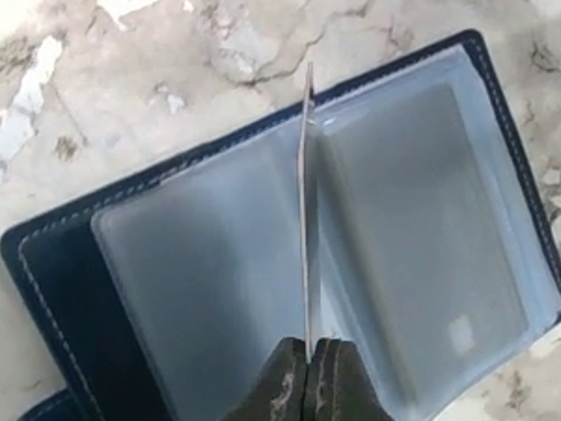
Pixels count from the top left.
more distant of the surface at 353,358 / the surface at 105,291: The surface at 105,291
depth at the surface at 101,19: 209 mm
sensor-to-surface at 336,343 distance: 139 mm
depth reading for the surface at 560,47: 281 mm
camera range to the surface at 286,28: 232 mm
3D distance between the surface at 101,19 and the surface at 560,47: 161 mm
